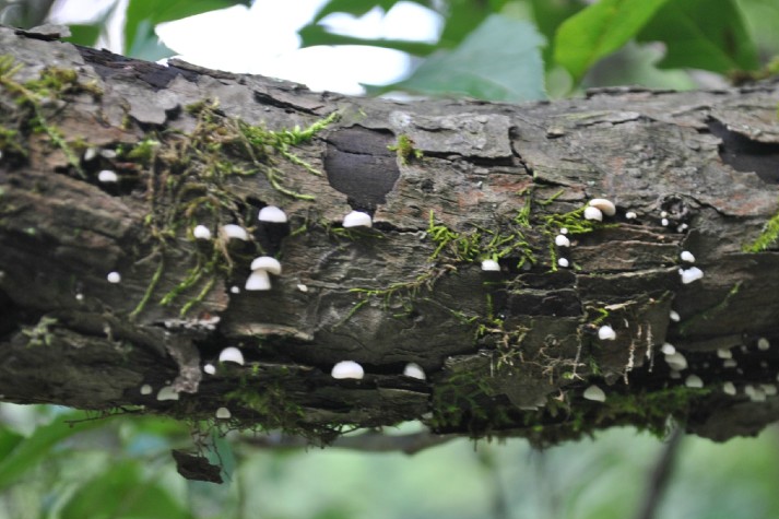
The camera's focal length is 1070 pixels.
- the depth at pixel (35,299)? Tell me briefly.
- 263mm or so.
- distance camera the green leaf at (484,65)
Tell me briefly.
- The green leaf at (484,65) sits about 368mm away.
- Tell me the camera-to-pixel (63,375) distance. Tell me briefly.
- Maybe 273mm.
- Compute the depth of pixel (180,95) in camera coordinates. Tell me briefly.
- Roughly 284mm.
